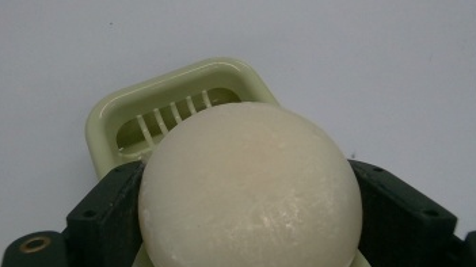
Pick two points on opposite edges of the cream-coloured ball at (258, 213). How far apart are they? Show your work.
Actual span ≈ 5.9 cm
Endpoints: (140, 213), (361, 213)
Apparent span = 361 − 140 = 221 px
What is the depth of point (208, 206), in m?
0.073
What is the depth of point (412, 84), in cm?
18.1
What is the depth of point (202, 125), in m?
0.086
